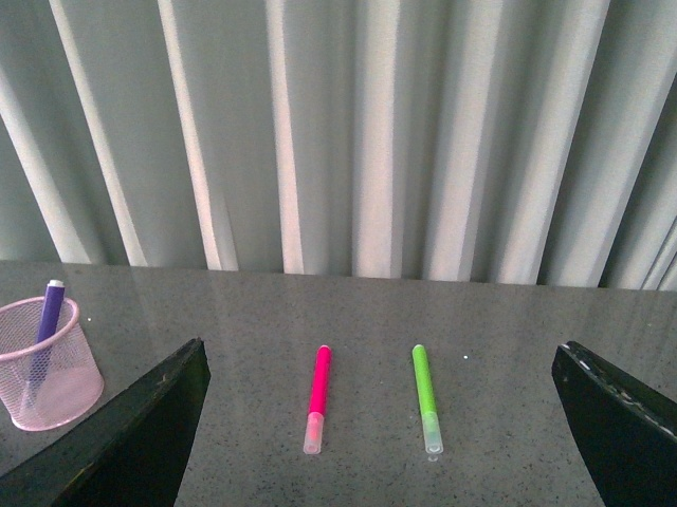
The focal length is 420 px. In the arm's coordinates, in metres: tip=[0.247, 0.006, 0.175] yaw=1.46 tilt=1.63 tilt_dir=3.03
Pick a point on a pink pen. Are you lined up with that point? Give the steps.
Pink pen: pixel (321, 382)
Where the gripper would land if it went straight down: below the image
Error right in the image ≈ -0.034 m
Error up in the image ≈ 0.255 m
Image right, in the arm's axes = (cos(yaw), sin(yaw)) = (cos(1.46), sin(1.46)) = (0.111, 0.994)
Image up, in the arm's axes = (-sin(yaw), cos(yaw)) = (-0.994, 0.111)
Move = error right × image right + error up × image up = -0.034 × (0.111, 0.994) + 0.255 × (-0.994, 0.111) = (-0.257, -0.005) m
New position = tip + move = (0.247, 0.006) + (-0.257, -0.005) = (-0.010, 0.001) m
Distance to move = √((-0.257)² + (-0.005)²) = 0.257 m
Lined up (within 0.02 m)? 0.257 ≥ 0.02, so no
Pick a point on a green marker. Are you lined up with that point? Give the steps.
Green marker: pixel (424, 386)
Where the gripper would land if it went straight down: below the image
Error right in the image ≈ 0.074 m
Error up in the image ≈ 0.251 m
Image right, in the arm's axes = (cos(yaw), sin(yaw)) = (cos(1.46), sin(1.46)) = (0.111, 0.994)
Image up, in the arm's axes = (-sin(yaw), cos(yaw)) = (-0.994, 0.111)
Move = error right × image right + error up × image up = 0.074 × (0.111, 0.994) + 0.251 × (-0.994, 0.111) = (-0.241, 0.101) m
New position = tip + move = (0.247, 0.006) + (-0.241, 0.101) = (0.006, 0.107) m
Distance to move = √((-0.241)² + 0.101²) = 0.261 m
Lined up (within 0.02 m)? 0.261 ≥ 0.02, so no
